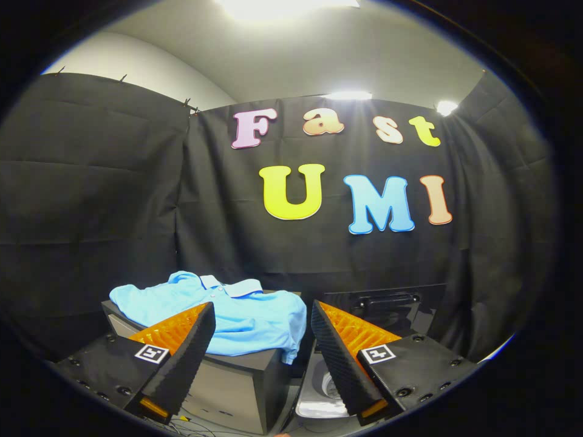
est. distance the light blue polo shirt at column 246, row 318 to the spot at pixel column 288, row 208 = 707 millimetres
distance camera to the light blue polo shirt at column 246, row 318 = 291 millimetres
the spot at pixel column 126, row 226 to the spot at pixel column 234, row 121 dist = 918 millimetres
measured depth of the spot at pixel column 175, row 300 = 320 millimetres
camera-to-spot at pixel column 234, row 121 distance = 1056 millimetres
